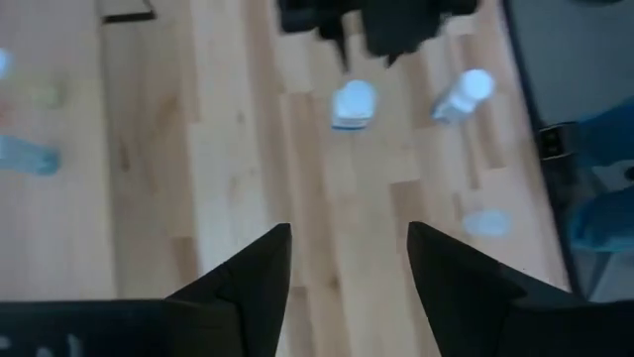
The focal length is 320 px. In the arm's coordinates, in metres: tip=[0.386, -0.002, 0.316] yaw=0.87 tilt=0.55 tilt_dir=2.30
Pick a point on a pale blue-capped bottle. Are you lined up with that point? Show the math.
Pale blue-capped bottle: pixel (27, 158)
Spot straight below the gripper: (307, 242)
Offset right in the picture ≈ -0.218 m
Offset up in the picture ≈ 0.061 m
Picture right, in the arm's axes = (cos(yaw), sin(yaw)) = (cos(0.87), sin(0.87)) = (0.645, 0.764)
Picture up, in the arm's axes = (-sin(yaw), cos(yaw)) = (-0.764, 0.645)
Move = offset right * picture right + offset up * picture up = -0.218 * (0.645, 0.764) + 0.061 * (-0.764, 0.645) = (-0.187, -0.127) m
Goal = tip + move = (0.386, -0.002) + (-0.187, -0.127) = (0.199, -0.129) m
Length of the move = sqrt((-0.187)^2 + (-0.127)^2) = 0.226 m
Lined up (within 0.02 m)? 0.226 >= 0.02, so no
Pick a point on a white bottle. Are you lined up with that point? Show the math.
White bottle: pixel (474, 88)
Spot straight below the gripper: (307, 242)
Offset right in the picture ≈ 0.198 m
Offset up in the picture ≈ 0.184 m
Picture right, in the arm's axes = (cos(yaw), sin(yaw)) = (cos(0.87), sin(0.87)) = (0.645, 0.764)
Picture up, in the arm's axes = (-sin(yaw), cos(yaw)) = (-0.764, 0.645)
Move = offset right * picture right + offset up * picture up = 0.198 * (0.645, 0.764) + 0.184 * (-0.764, 0.645) = (-0.013, 0.270) m
Goal = tip + move = (0.386, -0.002) + (-0.013, 0.270) = (0.373, 0.268) m
Length of the move = sqrt((-0.013)^2 + 0.270^2) = 0.270 m
Lined up (within 0.02 m)? 0.270 >= 0.02, so no
